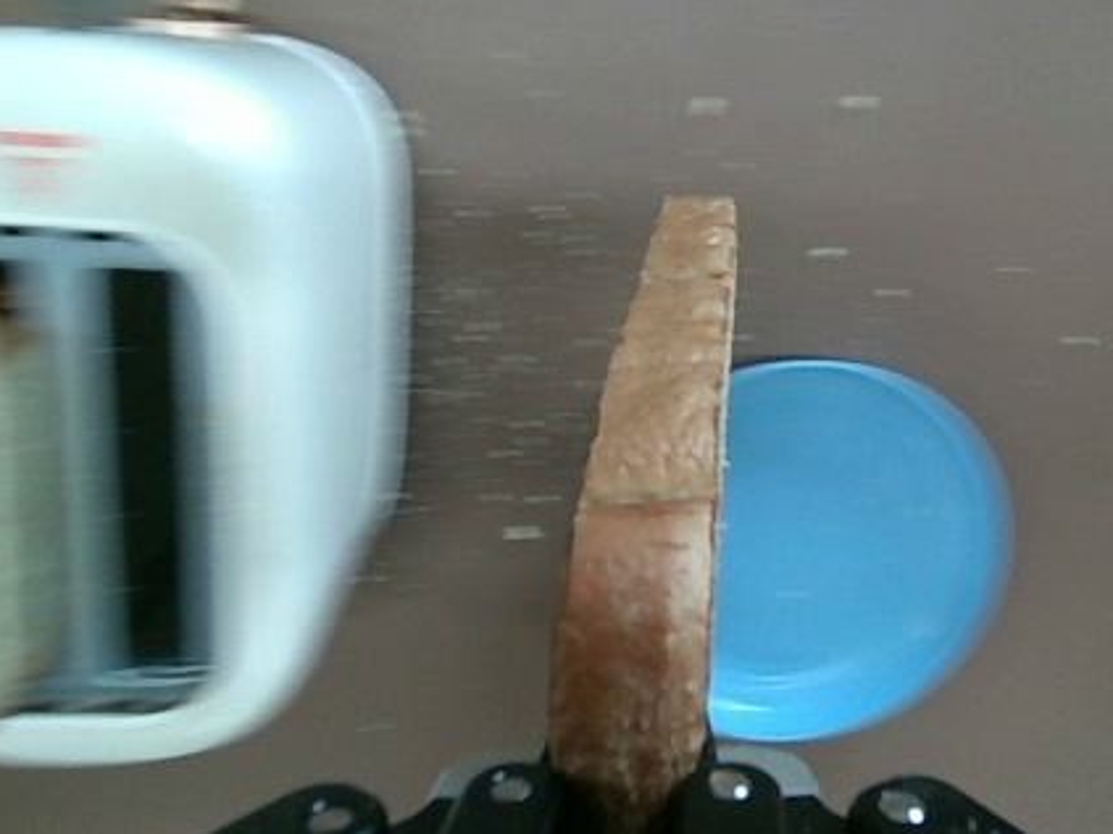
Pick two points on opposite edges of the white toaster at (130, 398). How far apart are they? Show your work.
Physical size ≈ 22.0 cm
Edges: (130, 30), (130, 759)
Size in the image = 759 − 30 = 729 px
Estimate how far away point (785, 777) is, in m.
0.14
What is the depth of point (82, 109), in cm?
26.4
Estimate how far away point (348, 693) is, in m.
0.49
